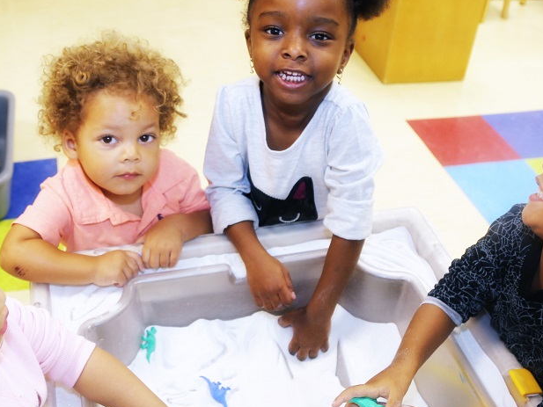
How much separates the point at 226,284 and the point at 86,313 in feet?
0.85

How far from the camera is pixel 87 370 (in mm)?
858

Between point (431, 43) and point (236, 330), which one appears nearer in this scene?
point (236, 330)

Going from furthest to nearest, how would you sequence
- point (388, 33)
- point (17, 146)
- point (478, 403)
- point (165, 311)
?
1. point (388, 33)
2. point (17, 146)
3. point (165, 311)
4. point (478, 403)

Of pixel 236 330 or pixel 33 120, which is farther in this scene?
pixel 33 120

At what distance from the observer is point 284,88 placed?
40.9 inches

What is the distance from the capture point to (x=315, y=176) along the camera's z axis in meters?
1.18

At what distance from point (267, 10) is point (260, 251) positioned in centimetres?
40

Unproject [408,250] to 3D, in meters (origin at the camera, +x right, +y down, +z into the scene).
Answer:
(0.24, 0.09, 1.18)

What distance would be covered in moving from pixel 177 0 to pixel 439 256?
2440 mm

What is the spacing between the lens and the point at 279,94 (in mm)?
1053

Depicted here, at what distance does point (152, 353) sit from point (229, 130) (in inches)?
16.7

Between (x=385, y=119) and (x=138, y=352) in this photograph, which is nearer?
(x=138, y=352)

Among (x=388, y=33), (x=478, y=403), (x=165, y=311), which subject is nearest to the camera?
(x=478, y=403)

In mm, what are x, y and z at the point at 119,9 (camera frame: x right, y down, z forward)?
(-742, -946, 3061)

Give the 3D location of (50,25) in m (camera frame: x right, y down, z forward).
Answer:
(-1.02, -0.82, 2.88)

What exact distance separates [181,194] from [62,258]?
29 centimetres

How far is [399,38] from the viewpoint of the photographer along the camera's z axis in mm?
2499

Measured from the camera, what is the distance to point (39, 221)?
107 cm

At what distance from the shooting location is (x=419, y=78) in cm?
262

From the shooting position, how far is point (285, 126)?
1.14 metres

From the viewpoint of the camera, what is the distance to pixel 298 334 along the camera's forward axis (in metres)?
1.15

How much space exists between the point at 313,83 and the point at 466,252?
356 millimetres
